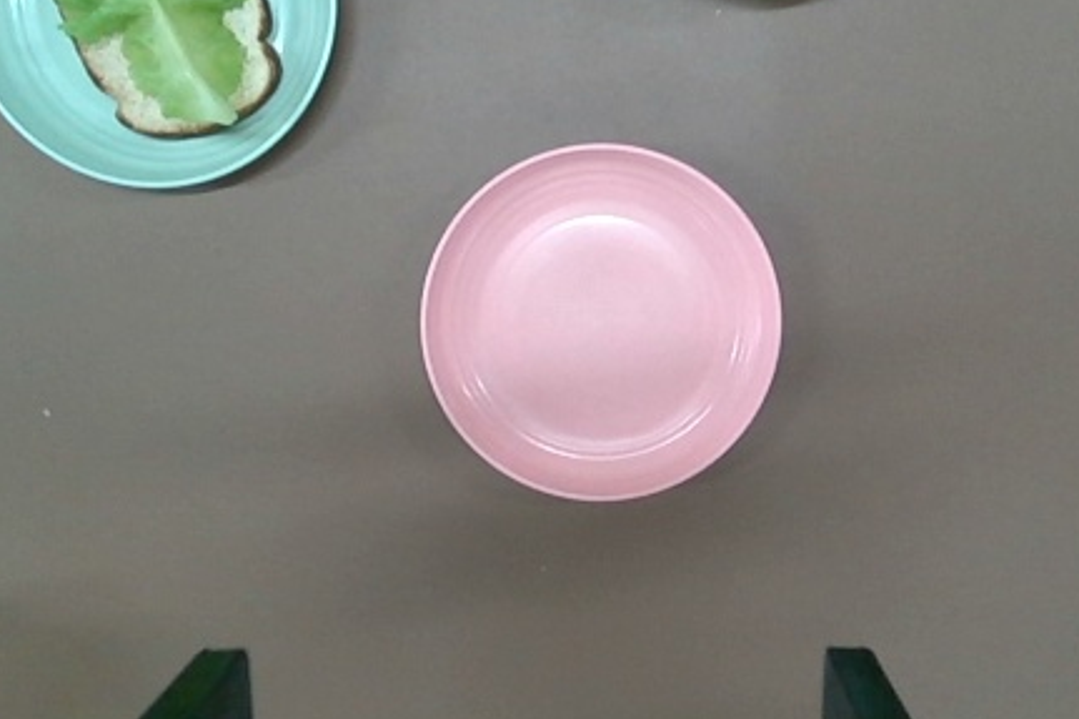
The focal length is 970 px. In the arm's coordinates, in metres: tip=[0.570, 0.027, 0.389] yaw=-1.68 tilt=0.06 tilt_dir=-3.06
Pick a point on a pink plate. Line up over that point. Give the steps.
Pink plate: pixel (602, 306)
Where the gripper would land: (575, 310)
Offset right in the image ≈ 0.015 m
Offset up in the image ≈ 0.002 m
Image right, in the arm's axes = (cos(yaw), sin(yaw)) = (cos(-1.68), sin(-1.68)) = (-0.109, -0.994)
Image up, in the arm's axes = (-sin(yaw), cos(yaw)) = (0.994, -0.109)
Move = offset right × image right + offset up × image up = 0.015 × (-0.109, -0.994) + 0.002 × (0.994, -0.109) = (0.000, -0.015) m
Goal = tip + move = (0.570, 0.027) + (0.000, -0.015) = (0.570, 0.012) m
Length of the move = √(0.000² + (-0.015)²) = 0.015 m
Lined up already (within 0.02 m)? 0.015 < 0.02, so yes
